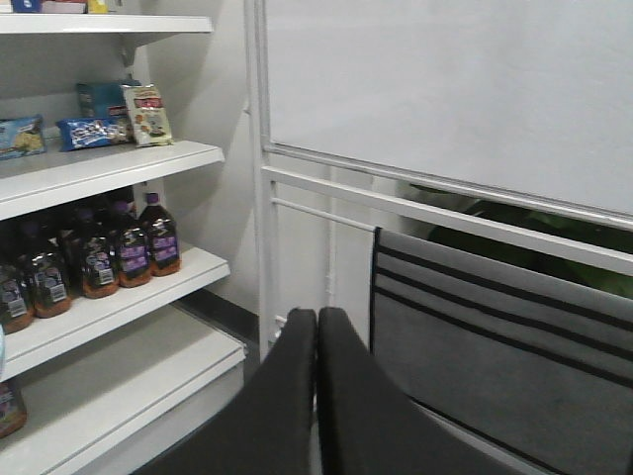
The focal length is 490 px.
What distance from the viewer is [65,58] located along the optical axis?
1219 mm

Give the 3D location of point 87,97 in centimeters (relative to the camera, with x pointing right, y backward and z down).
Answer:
(-55.6, -121.3, -30.5)

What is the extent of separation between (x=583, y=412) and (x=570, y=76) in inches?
16.59

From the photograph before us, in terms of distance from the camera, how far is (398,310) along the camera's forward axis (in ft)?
2.563

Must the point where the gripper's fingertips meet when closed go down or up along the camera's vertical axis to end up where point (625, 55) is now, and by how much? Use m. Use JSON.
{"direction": "up", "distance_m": 0.203}

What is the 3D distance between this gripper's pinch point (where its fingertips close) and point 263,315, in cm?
90.5

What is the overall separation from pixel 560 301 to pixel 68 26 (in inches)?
35.63

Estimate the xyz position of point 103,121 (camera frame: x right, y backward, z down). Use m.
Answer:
(-0.508, -1.190, -0.243)

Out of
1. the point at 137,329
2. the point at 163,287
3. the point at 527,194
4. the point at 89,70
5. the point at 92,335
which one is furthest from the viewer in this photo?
the point at 137,329

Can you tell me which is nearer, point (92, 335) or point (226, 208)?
point (92, 335)

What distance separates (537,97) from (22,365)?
97.8 cm

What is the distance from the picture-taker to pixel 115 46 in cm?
130.7

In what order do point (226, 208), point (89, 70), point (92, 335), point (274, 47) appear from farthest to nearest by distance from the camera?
1. point (226, 208)
2. point (89, 70)
3. point (92, 335)
4. point (274, 47)

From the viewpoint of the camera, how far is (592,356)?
1.995 feet

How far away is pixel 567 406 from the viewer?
25.53 inches

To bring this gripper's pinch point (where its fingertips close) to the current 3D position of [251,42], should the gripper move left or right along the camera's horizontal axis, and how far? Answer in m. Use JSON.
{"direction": "left", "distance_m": 0.102}

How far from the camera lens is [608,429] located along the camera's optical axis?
2.043ft

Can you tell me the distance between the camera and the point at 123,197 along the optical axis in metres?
1.206

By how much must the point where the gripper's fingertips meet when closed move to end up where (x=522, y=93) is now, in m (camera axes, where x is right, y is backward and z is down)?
(0.246, -0.462, -0.182)

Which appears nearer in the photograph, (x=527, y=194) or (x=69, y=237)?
(x=527, y=194)

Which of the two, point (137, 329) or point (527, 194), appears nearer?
point (527, 194)

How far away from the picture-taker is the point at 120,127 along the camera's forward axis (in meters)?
1.213

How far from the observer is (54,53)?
47.07 inches

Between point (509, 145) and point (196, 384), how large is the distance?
97.6cm

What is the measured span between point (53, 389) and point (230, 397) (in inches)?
17.52

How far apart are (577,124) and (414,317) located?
360mm

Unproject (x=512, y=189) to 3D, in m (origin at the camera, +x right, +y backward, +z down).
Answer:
(0.251, -0.621, -0.041)
